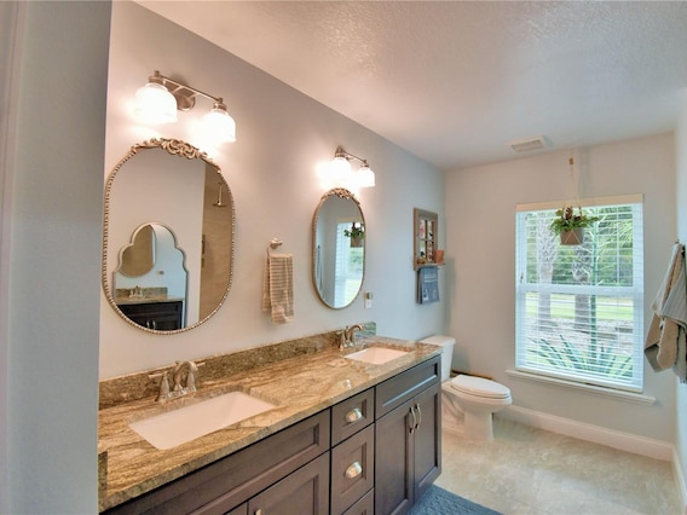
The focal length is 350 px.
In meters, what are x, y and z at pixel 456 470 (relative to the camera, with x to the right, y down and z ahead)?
(0.79, 1.49, 2.41)

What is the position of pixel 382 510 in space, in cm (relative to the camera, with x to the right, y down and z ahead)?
(19, 123, 168)

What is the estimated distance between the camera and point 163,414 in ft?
4.26

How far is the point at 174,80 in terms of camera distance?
1.49 m

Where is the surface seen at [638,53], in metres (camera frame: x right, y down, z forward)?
(1.41, -0.97, 1.64)

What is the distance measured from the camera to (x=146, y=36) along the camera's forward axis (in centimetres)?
141

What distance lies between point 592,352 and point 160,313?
3255 mm

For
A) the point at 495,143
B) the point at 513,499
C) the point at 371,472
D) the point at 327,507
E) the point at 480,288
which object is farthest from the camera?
the point at 480,288

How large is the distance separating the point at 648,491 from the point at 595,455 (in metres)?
0.43

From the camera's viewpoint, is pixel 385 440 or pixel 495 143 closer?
pixel 385 440

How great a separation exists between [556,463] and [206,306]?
267 cm

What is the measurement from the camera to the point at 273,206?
1901mm

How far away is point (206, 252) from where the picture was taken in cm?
159

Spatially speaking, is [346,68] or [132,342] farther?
[346,68]

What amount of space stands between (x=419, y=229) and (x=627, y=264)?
1666 millimetres

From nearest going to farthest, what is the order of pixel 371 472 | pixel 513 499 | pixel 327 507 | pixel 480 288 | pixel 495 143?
pixel 327 507, pixel 371 472, pixel 513 499, pixel 495 143, pixel 480 288

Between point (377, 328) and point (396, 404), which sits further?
point (377, 328)

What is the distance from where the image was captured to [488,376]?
333cm

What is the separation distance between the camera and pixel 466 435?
2858 millimetres

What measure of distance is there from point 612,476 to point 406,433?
1.65m

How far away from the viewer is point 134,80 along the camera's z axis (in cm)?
137

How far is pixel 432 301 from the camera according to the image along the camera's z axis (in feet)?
10.8

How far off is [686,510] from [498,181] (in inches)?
103
